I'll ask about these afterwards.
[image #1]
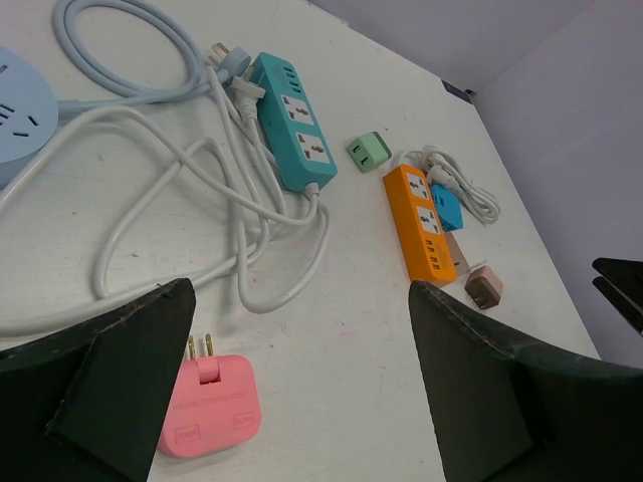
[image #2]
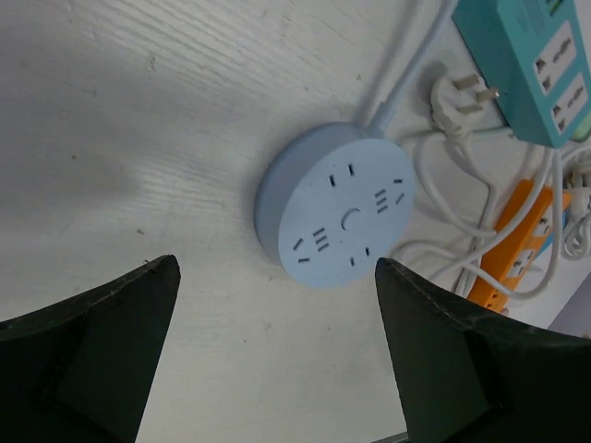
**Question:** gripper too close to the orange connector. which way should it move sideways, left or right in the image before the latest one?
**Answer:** left

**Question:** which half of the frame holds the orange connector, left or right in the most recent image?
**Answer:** right

